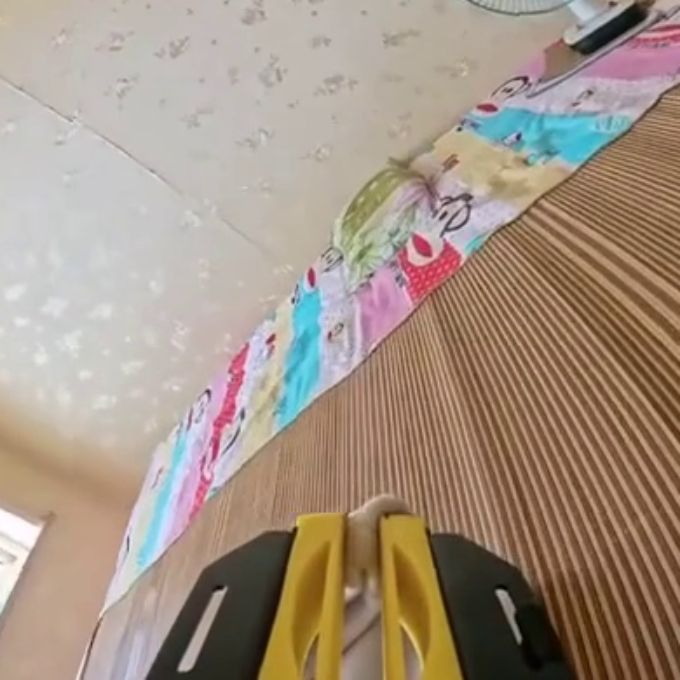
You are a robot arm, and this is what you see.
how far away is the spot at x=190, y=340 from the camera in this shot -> ~176.6 cm
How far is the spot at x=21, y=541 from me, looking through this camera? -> ~181.0 cm
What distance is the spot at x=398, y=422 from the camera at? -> ~59.9 cm
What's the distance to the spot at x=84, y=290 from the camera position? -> ~168.8 cm
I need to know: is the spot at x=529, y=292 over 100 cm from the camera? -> no
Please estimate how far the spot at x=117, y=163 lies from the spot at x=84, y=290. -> ~47.4 cm
